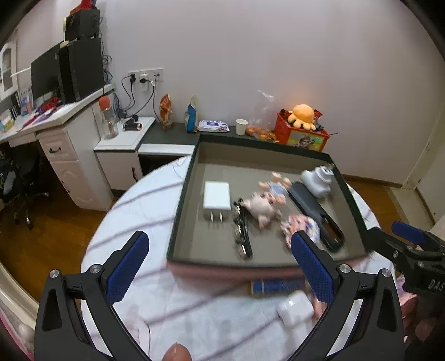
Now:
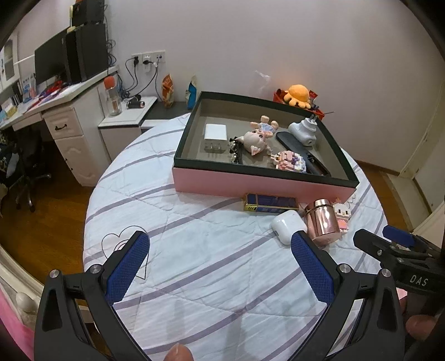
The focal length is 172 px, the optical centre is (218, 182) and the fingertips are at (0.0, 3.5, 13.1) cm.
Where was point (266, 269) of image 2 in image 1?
[269, 351]
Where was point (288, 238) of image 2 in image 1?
[292, 321]
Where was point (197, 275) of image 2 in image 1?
out of view
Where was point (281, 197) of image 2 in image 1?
[289, 279]
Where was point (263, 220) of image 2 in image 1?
[268, 304]
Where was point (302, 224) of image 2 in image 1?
[309, 306]
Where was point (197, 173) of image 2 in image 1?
[195, 268]
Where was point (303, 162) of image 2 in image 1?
[317, 230]
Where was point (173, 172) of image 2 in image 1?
[169, 263]
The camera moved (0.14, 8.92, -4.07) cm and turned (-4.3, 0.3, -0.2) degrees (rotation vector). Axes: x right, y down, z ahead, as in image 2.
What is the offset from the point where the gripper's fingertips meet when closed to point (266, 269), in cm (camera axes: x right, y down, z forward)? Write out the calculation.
In image 1: (269, 351)
Lens distortion: too large to triangulate
Depth ≈ 17.5 cm
Right of the camera ≈ 5.6 cm
Down from the camera ≈ 10.1 cm
Offset = (right, down, depth) − fingertips = (5.6, 10.1, 17.5) − (0.0, 3.5, 13.1) = (5.6, 6.6, 4.4) cm
Between the fingers? no
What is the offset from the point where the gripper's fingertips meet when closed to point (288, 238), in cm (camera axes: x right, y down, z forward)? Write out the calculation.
In image 1: (292, 321)
Lens distortion: too large to triangulate
Depth ≈ 19.0 cm
Right of the camera ≈ 8.6 cm
Down from the camera ≈ 6.9 cm
Offset = (right, down, depth) − fingertips = (8.6, 6.9, 19.0) − (0.0, 3.5, 13.1) = (8.6, 3.4, 5.9) cm
Between the fingers? no
